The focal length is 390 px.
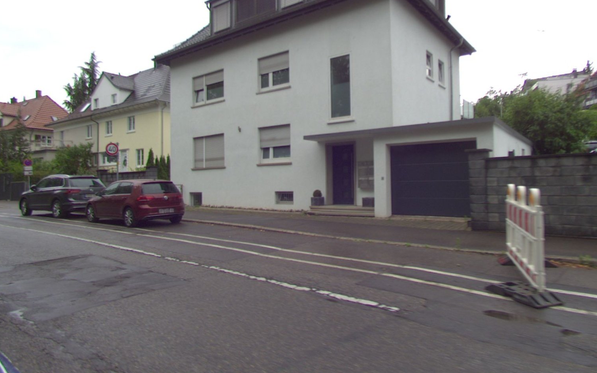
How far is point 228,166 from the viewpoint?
58.4 feet

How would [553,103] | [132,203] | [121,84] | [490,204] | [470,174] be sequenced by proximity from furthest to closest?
1. [121,84]
2. [553,103]
3. [132,203]
4. [470,174]
5. [490,204]

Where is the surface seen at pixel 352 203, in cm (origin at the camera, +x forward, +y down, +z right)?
(1415, 58, 195)

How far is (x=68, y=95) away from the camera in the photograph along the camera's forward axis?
69.6 m

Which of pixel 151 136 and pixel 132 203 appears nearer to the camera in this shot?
pixel 132 203

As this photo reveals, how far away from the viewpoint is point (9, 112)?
51714mm

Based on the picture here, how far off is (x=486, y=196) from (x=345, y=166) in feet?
19.6

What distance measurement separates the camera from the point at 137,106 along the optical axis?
32.1m

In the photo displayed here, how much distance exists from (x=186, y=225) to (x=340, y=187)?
5524 millimetres

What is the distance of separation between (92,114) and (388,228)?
35815 mm

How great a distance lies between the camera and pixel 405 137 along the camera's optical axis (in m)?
11.7

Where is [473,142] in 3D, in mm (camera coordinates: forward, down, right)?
(10801, -1183, 4888)

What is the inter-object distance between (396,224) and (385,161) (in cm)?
226

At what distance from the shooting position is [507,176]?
876cm

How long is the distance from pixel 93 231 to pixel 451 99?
15.0m

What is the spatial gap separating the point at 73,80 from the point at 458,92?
7104cm

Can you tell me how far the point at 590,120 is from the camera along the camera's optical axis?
1469cm

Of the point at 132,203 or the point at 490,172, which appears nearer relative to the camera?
the point at 490,172

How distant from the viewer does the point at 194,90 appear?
19569 mm

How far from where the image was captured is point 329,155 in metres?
14.5

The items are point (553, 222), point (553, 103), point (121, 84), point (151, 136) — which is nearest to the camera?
point (553, 222)

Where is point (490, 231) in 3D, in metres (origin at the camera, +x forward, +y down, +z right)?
(8.95, 1.00, 4.41)
